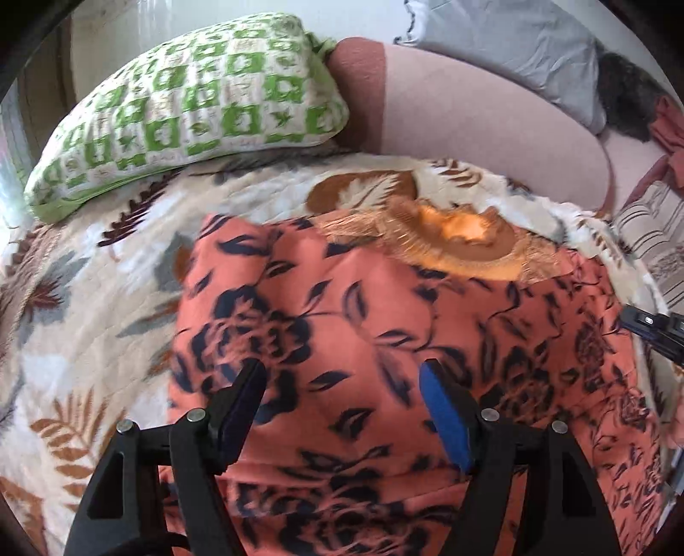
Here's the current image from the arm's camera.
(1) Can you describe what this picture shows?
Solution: An orange-red garment with dark floral patterns lies on a leaf-print cover, with pillows behind it and black gripper fingers in front.
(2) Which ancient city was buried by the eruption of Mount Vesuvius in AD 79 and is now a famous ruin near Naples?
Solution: Pompeii
(3) How far off is the green checked pillow at pixel (192, 99) from point (504, 141)? Answer in a sentence.
Solution: I get 520 millimeters.
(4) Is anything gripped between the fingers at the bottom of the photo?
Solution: No, they look open and empty
(5) Quick one: the bed at pixel (491, 141) nearer the lens than the green checked pillow at pixel (192, 99)? Return a boolean.
Solution: False
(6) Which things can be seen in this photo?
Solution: Floral garment, leaf-print cover, pillows, gripper fingers
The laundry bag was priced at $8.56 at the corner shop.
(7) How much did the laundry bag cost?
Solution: $8.56
(8) Which of these two is further from the camera: point (488, 93), point (397, 227)? Answer in a sentence.
Solution: Point (488, 93) is further.
